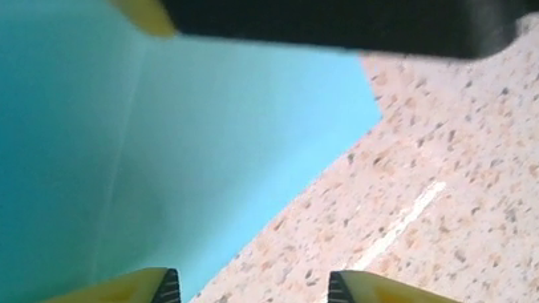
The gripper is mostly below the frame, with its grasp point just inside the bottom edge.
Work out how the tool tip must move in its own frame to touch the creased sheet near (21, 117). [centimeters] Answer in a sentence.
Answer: The creased sheet near (21, 117) is 4.0 centimetres left, 3.0 centimetres up and 1.0 centimetres forward.
